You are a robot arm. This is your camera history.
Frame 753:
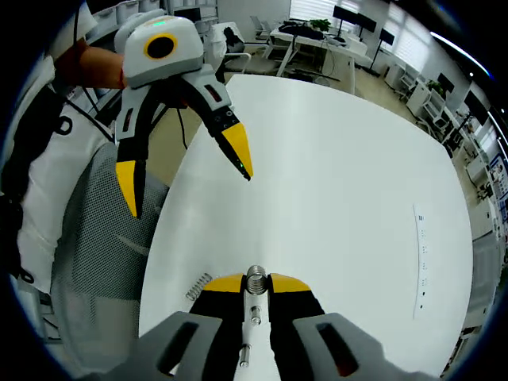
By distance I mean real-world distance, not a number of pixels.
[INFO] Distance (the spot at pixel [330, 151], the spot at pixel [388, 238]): 23.3 cm
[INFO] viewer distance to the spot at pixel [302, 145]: 34.9 cm
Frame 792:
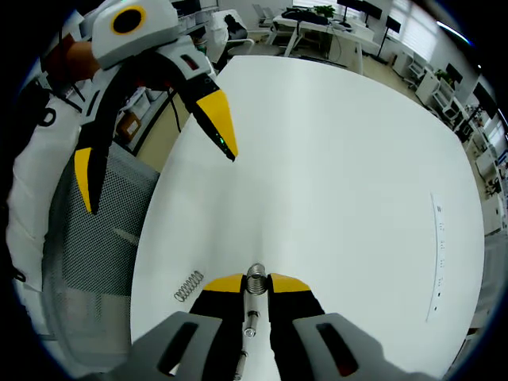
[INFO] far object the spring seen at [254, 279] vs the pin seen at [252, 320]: the pin
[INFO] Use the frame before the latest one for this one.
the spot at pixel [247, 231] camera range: 26.6 cm
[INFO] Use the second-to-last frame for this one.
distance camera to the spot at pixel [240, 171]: 14.3 cm
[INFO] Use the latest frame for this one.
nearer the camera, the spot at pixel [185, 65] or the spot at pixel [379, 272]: the spot at pixel [185, 65]
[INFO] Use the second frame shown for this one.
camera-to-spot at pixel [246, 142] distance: 27.6 cm
